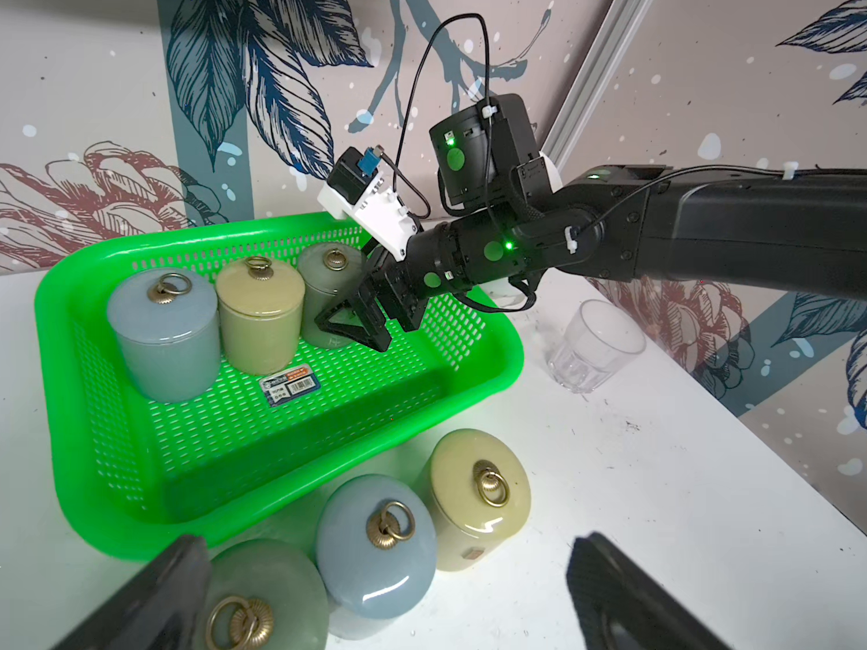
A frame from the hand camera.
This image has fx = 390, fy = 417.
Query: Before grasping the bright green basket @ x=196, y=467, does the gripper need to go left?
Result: yes
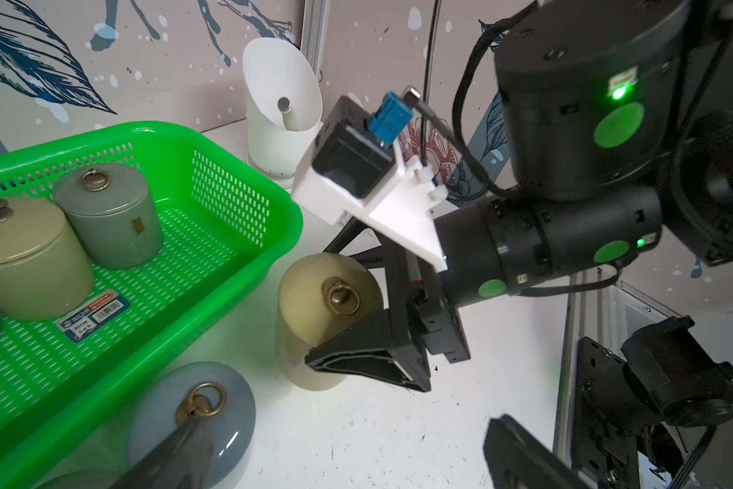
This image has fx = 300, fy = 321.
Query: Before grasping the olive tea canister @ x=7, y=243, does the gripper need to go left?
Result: yes
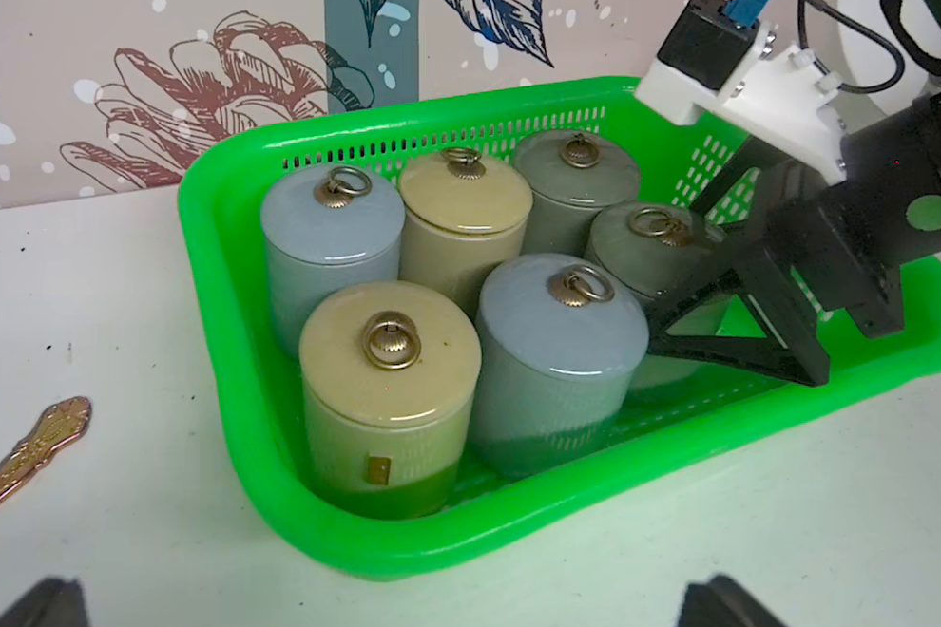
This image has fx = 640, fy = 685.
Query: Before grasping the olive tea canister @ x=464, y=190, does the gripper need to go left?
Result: no
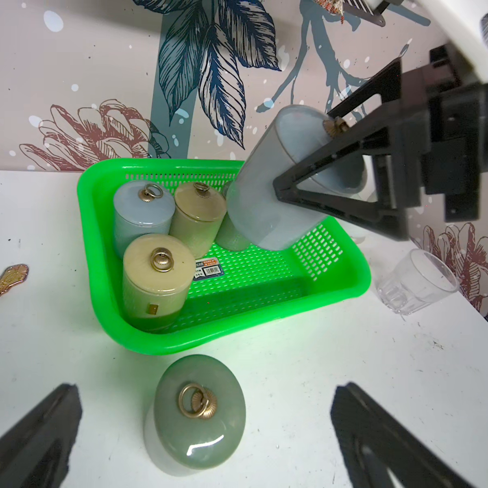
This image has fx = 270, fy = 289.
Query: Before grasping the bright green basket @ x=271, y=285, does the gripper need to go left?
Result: no
